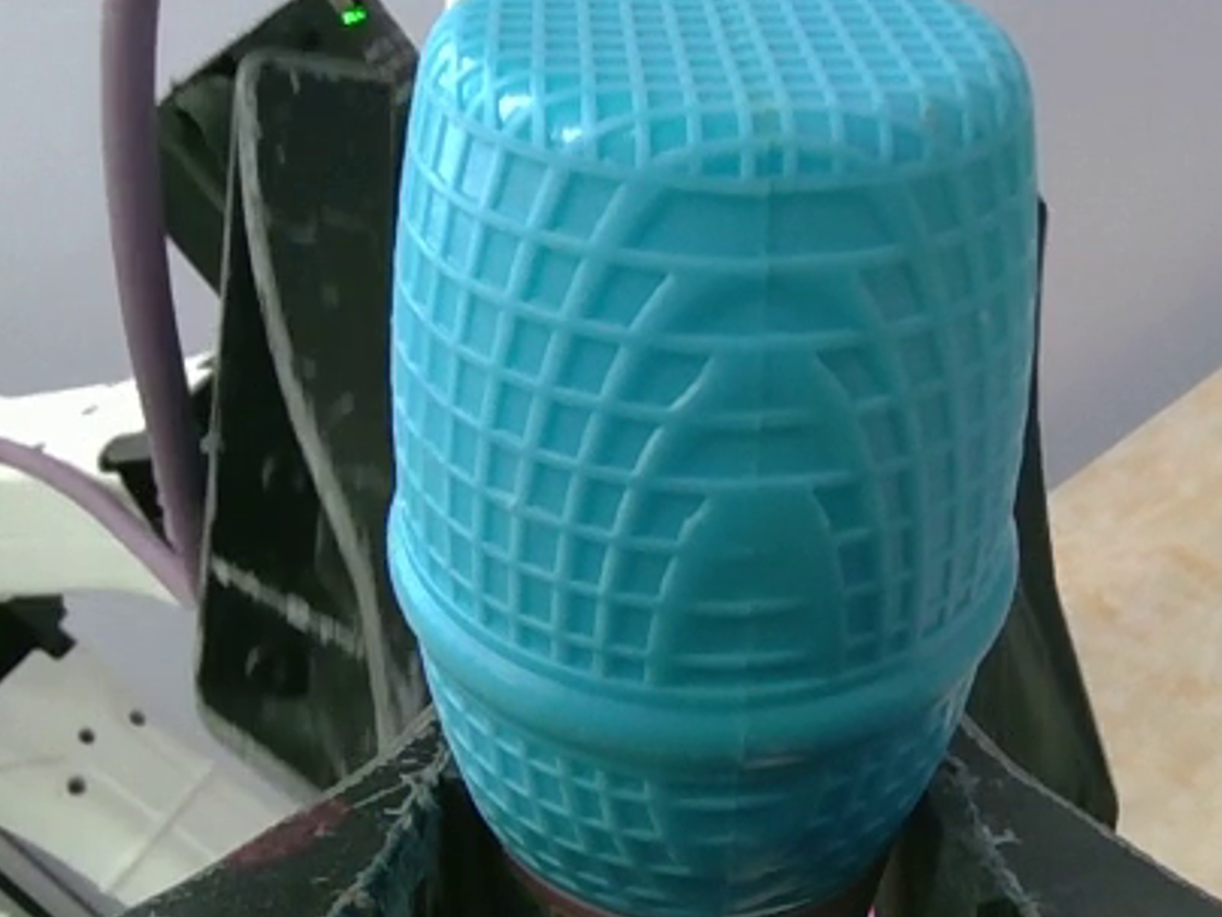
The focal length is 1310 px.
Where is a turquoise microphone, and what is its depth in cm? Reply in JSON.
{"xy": [718, 234], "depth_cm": 6.7}
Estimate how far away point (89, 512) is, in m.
0.359
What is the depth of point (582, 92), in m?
0.067
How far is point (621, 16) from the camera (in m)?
0.077
